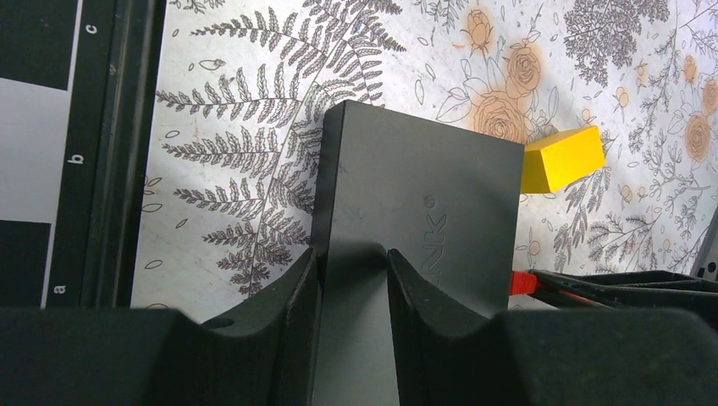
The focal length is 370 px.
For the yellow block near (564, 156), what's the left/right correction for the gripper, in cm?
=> Close to 11.3 cm right.
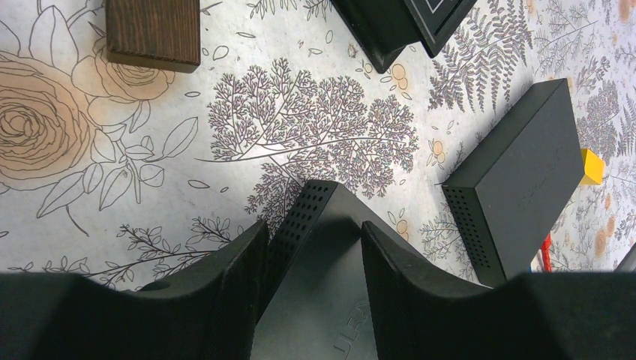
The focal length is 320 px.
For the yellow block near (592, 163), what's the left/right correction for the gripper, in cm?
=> Close to 27.3 cm right.
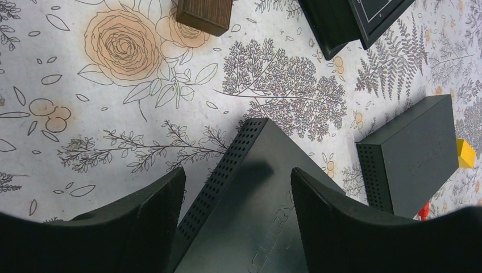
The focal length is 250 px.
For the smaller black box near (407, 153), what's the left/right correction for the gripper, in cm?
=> Close to 16.8 cm right.
